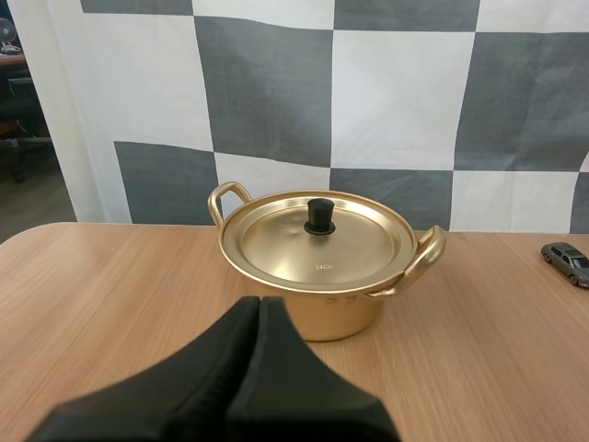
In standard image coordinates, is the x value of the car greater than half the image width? Yes
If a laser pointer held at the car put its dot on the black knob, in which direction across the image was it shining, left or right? Left
